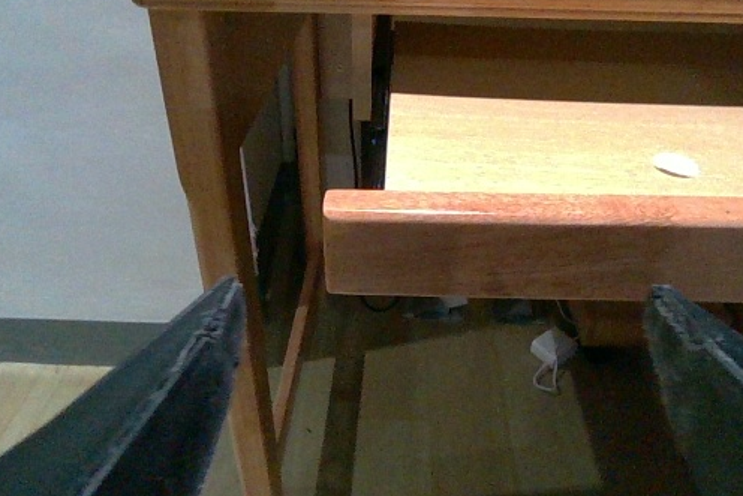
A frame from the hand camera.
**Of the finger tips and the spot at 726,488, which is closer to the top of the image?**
The finger tips.

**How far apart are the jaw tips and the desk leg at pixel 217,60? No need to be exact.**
0.36 m.

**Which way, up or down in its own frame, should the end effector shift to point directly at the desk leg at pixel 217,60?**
Down.

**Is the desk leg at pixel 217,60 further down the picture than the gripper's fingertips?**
No.

